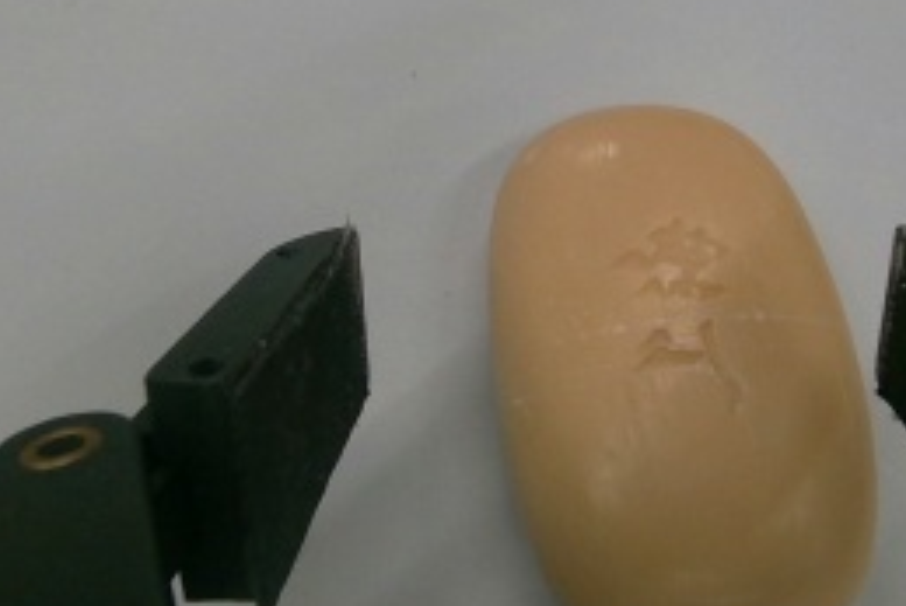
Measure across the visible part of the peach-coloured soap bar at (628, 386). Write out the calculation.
True size ≈ 5.4 cm
Edges: (503, 400), (854, 361)
Size in the image = √((854 − 503)² + (400 − 361)²) = 353 px
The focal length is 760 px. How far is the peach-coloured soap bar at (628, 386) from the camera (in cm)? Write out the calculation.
Distance = focal length × true size ÷ size in the image = 760 × 5.4 ÷ 353 = 11.6 cm
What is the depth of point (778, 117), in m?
0.166
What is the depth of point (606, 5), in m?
0.179
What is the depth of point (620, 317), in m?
0.115
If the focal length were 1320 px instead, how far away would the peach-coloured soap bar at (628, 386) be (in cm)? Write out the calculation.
Distance = focal length × true size ÷ size in the image = 1320 × 5.4 ÷ 353 = 20.2 cm
